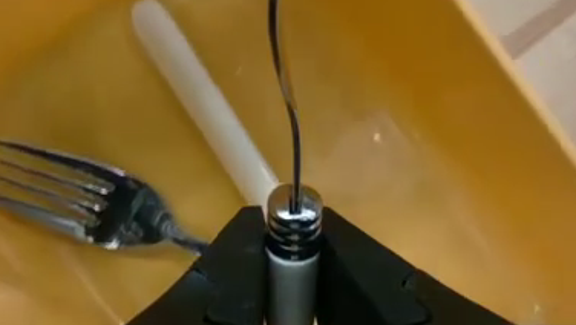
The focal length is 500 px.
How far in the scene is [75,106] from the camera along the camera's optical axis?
14.8 cm

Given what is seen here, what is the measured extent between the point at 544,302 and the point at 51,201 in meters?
0.161

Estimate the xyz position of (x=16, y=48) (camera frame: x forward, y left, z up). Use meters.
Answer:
(0.127, 0.074, 0.031)

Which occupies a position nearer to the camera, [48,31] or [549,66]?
[48,31]

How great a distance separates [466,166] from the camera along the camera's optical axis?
0.163 m

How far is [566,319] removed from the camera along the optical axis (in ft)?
0.547

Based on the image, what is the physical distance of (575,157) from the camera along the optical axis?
128mm

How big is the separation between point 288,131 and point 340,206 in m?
0.030

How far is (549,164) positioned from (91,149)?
130mm

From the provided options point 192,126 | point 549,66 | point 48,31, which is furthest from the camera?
point 549,66

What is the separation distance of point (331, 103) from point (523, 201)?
0.064 m

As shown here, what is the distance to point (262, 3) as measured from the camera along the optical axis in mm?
160

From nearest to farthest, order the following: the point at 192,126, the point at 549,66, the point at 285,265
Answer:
the point at 285,265 < the point at 192,126 < the point at 549,66

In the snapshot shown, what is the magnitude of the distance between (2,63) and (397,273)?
0.374ft

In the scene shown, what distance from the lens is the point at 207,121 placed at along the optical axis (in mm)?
151

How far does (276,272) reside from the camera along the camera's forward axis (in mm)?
88

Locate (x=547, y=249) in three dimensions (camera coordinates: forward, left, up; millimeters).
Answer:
(158, -78, -26)

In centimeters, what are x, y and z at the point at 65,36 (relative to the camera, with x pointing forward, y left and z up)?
(13.9, 6.6, 3.7)

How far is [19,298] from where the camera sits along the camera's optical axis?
0.126 metres

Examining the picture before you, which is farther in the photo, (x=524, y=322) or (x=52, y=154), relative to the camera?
(x=524, y=322)

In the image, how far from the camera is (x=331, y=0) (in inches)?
6.27

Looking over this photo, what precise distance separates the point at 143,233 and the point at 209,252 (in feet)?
0.253
